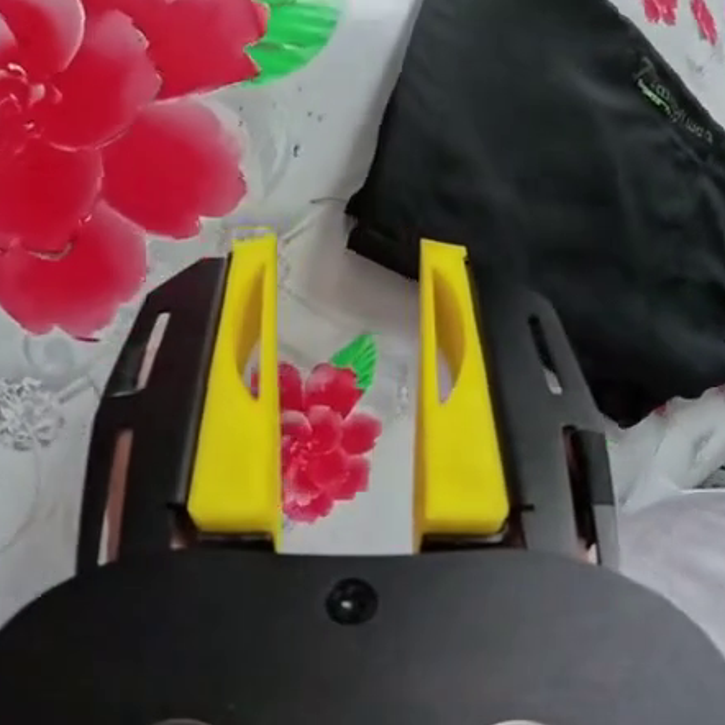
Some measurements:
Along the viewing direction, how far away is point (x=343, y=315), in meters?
0.196 m
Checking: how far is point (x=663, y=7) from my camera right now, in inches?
11.4 in
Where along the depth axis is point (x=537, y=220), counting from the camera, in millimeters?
236 mm
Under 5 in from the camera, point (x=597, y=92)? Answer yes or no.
No
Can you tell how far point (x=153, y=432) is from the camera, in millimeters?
76 mm
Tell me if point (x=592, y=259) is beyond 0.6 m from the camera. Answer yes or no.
No
